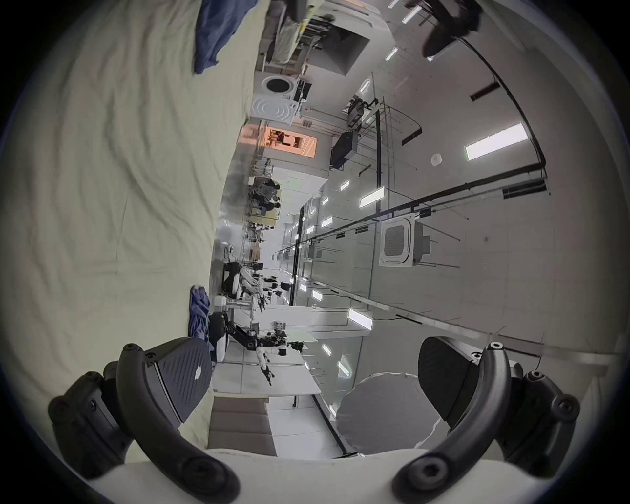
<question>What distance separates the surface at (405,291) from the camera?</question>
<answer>5.65 metres</answer>
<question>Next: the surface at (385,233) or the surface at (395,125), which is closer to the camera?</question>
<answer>The surface at (385,233)</answer>
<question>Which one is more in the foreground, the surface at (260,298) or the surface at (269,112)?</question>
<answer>The surface at (269,112)</answer>
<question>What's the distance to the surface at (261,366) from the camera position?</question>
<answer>2.25 metres</answer>
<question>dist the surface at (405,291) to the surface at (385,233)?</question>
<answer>2.81 metres</answer>
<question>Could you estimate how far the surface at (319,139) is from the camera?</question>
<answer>7.30 metres</answer>
